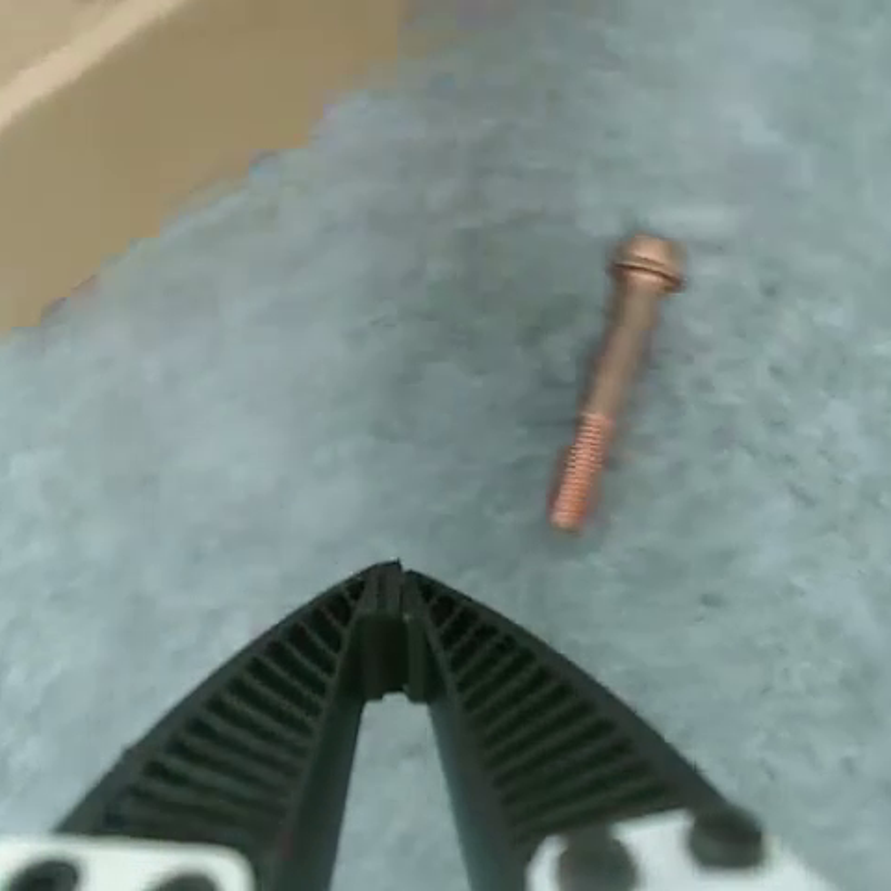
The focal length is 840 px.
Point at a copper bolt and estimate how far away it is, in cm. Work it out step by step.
Pixel: (648, 264)
Edge pixels: (562, 527), (658, 238)
Size in the image = √((658 - 562)² + (527 - 238)²) = 305 px
Actual size ≈ 7.5 cm
Distance = focal length × actual size / size in the image = 840 × 7.5 / 305 = 20.7 cm
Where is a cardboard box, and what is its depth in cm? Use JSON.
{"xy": [38, 134], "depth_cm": 16.8}
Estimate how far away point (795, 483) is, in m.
0.215
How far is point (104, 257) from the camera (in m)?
0.222
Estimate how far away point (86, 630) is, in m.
0.216
